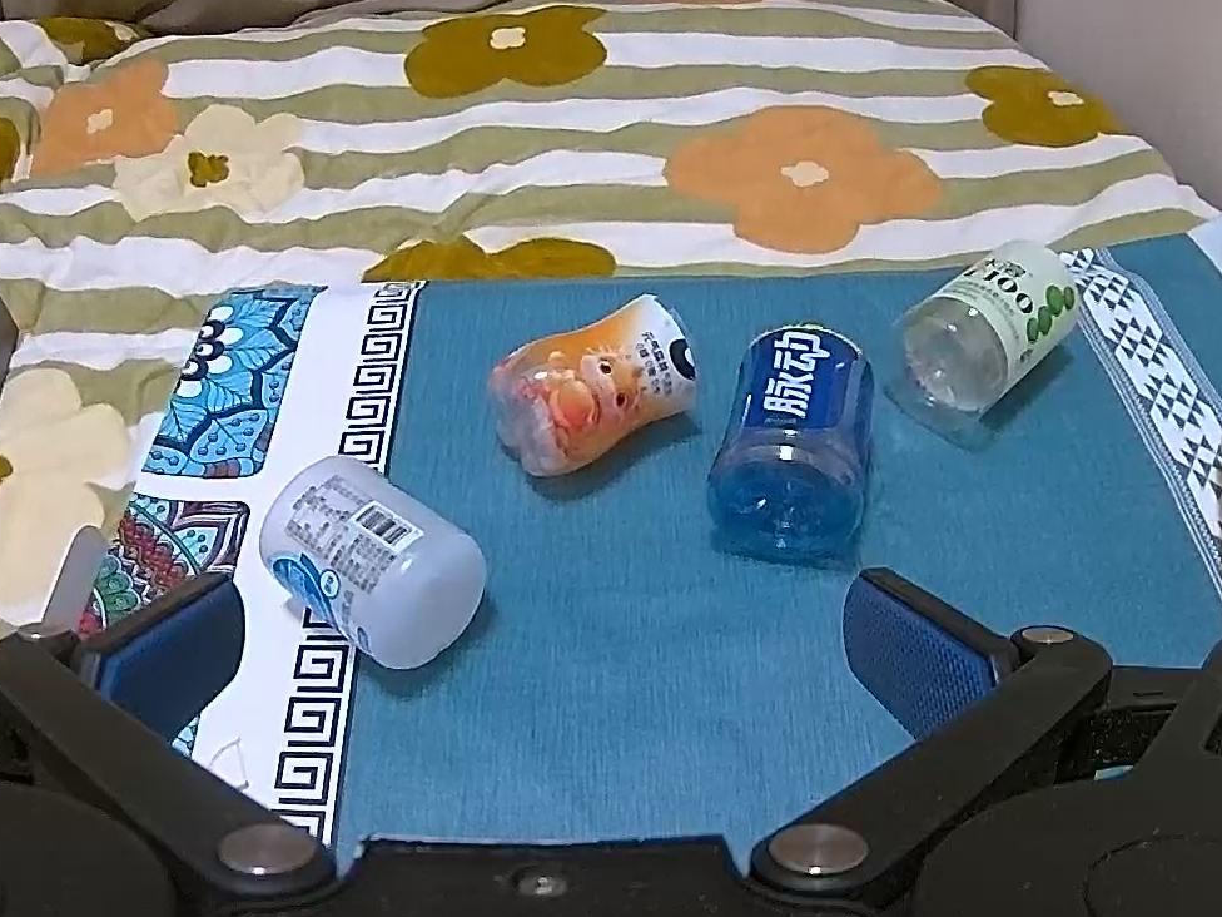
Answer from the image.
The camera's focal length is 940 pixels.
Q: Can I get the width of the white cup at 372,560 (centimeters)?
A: 5.9 cm or so.
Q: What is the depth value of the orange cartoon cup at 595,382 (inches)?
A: The camera is 15.8 in from the orange cartoon cup at 595,382.
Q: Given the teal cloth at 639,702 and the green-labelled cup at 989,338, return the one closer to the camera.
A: The teal cloth is the nearer one.
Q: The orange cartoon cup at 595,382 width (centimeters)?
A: About 5.4 cm, judging by the image.
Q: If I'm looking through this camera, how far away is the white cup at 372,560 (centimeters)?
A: Roughly 33.0 cm.
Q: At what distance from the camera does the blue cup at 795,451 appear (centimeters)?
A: I'd say 35.3 cm.
